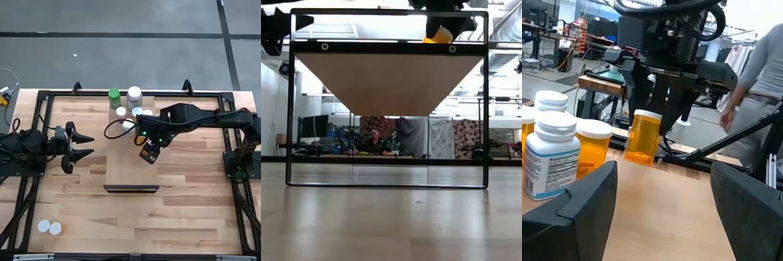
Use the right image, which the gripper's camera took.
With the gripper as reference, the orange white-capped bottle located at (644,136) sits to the left.
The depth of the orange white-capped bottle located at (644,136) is 0.305 m.
